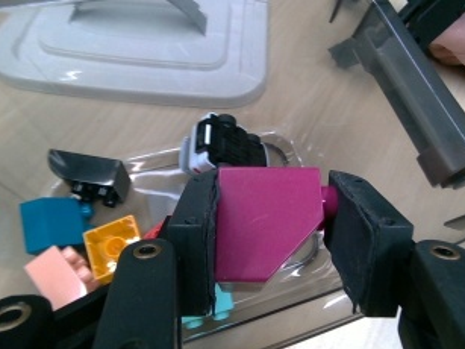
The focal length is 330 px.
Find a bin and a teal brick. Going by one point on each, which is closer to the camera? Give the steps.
Bin: pixel (458, 144), depth ≈ 14.0 cm
Teal brick: pixel (52, 223), depth ≈ 19.9 cm
Compare the depths: 14.0 < 19.9
Closer: bin
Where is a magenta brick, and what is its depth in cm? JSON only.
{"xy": [267, 223], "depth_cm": 9.7}
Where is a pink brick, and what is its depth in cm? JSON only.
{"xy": [55, 273], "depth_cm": 18.4}
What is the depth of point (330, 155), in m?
0.28
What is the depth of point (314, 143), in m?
0.28
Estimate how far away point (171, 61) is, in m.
0.29
